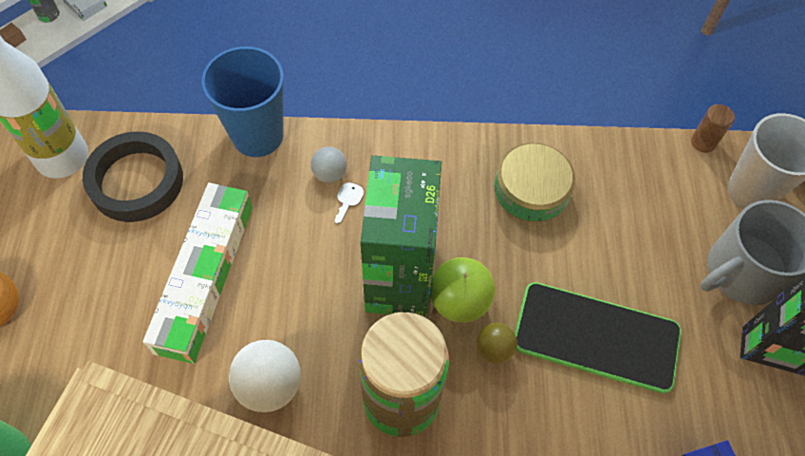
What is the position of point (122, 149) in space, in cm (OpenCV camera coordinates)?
(-31.4, -8.8, 86.0)

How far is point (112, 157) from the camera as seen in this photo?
0.86m

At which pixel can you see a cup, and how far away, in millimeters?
(245,88), 859 millimeters

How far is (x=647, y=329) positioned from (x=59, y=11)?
1652 mm

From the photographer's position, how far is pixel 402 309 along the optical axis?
0.77 metres

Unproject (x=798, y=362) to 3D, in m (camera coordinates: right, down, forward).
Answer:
(0.384, 0.130, 0.742)

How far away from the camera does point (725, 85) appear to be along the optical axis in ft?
5.97

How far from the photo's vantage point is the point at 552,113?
69.78 inches

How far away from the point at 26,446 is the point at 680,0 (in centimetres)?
180.0

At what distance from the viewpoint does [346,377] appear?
75.6 centimetres

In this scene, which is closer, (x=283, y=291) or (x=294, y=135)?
(x=283, y=291)

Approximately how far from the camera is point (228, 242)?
783 millimetres

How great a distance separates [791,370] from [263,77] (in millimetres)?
625

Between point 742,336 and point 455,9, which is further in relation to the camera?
point 455,9

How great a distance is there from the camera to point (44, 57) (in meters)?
1.80

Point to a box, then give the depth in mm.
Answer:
(400, 234), 649 mm

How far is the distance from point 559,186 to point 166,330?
1.405 feet

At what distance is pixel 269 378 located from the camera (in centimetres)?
68.9
